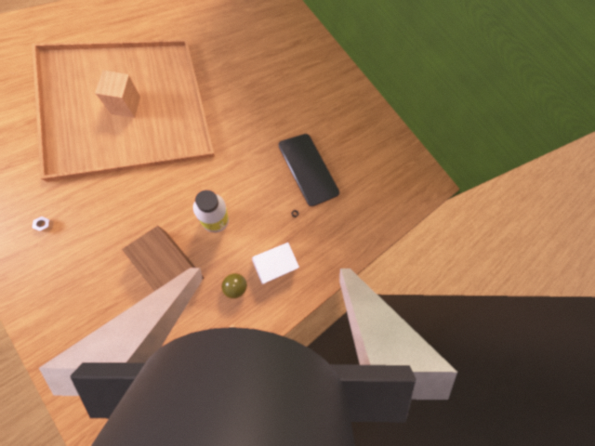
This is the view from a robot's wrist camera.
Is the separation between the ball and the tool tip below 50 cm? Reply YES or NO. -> YES
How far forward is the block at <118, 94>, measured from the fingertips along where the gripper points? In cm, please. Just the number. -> 31.4
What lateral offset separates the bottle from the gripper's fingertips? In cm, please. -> left by 10.6
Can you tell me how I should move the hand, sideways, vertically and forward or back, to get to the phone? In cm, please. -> right by 3.7, then up by 1.3, then forward by 35.6
